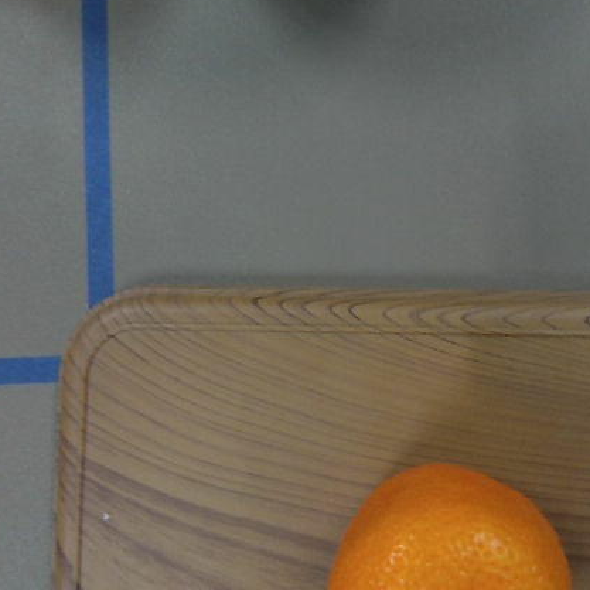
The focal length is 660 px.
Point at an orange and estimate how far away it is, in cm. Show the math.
Pixel: (440, 527)
Edge pixels: (348, 527), (552, 527)
Size in the image = 552 - 348 = 204 px
True size: about 6.0 cm
Depth = focal length * true size / size in the image = 660 * 6.0 / 204 = 19.4 cm
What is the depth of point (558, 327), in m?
0.221
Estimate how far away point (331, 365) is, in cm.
22.4
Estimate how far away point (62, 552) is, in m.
0.227
